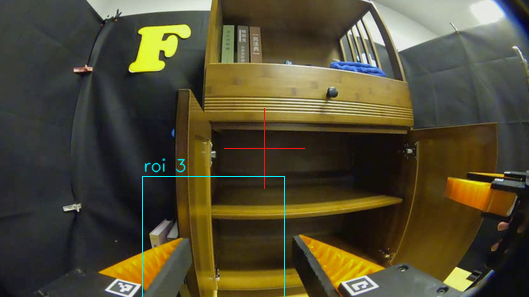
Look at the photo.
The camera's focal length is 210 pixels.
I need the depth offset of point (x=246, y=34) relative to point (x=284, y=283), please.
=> 14.2 cm
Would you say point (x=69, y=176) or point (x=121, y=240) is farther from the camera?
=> point (x=121, y=240)
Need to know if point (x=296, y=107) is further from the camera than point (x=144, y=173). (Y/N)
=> N
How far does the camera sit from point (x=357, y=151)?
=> 78.0 cm
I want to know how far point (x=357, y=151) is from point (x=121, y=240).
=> 117.6 cm
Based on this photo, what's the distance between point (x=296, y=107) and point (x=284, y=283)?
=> 59.3 cm
